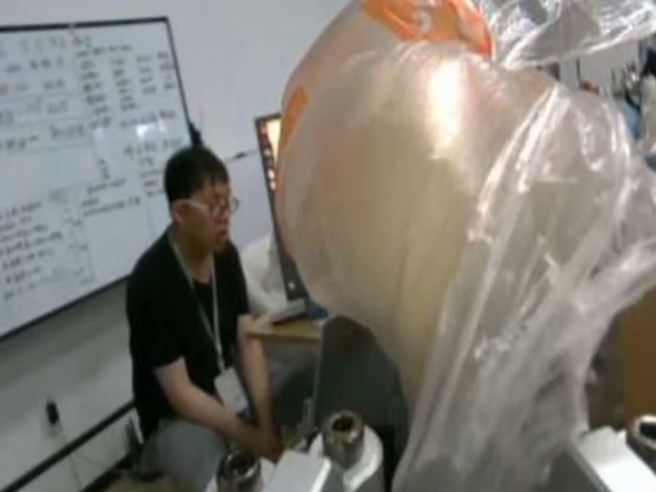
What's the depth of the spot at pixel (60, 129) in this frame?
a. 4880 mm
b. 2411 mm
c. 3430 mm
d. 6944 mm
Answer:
b
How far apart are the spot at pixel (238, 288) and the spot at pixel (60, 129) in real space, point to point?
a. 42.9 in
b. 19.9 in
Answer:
a
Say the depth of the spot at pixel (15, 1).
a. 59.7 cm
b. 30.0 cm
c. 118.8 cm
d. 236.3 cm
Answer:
d
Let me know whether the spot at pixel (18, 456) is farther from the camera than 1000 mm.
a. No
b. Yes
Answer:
b
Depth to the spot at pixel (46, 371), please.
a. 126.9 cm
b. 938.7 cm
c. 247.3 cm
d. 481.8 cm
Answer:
c
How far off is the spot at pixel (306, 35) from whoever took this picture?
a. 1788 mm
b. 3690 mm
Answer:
b
